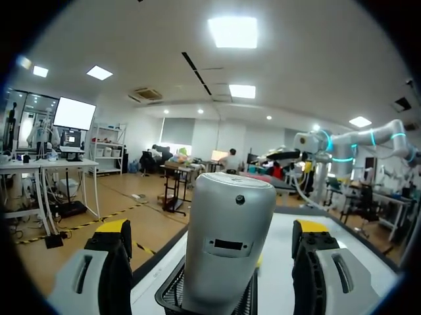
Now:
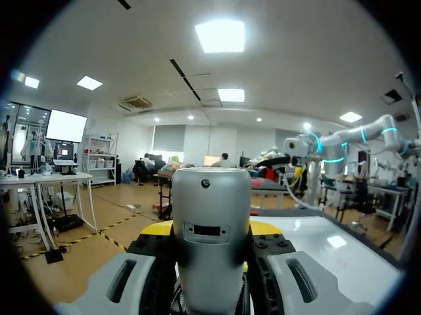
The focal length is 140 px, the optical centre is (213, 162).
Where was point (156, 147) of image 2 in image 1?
[165, 139]
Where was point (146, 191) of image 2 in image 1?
[152, 182]
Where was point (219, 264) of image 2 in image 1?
moved
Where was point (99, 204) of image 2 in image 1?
[104, 192]
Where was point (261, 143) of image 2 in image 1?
[269, 141]
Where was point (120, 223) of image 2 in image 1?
[123, 212]
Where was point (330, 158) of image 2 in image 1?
[340, 157]
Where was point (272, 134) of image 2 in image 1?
[280, 133]
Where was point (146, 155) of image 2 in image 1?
[154, 147]
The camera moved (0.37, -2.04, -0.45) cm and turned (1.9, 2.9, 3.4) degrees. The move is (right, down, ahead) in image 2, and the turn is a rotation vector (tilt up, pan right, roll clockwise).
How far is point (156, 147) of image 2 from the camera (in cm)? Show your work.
Same point in image 1: (165, 139)
Lens distortion: small
With the camera's turn undone = (165, 139) rotated by (-1.9, -2.9, -3.4) degrees = (156, 146)
Disparity in y = 146 − 147 = -1 px, too small to triangulate
Estimated depth ≈ 550.7 cm
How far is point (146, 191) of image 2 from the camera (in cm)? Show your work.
Same point in image 1: (152, 182)
Lens distortion: too large to triangulate
Estimated depth ≈ 369.2 cm
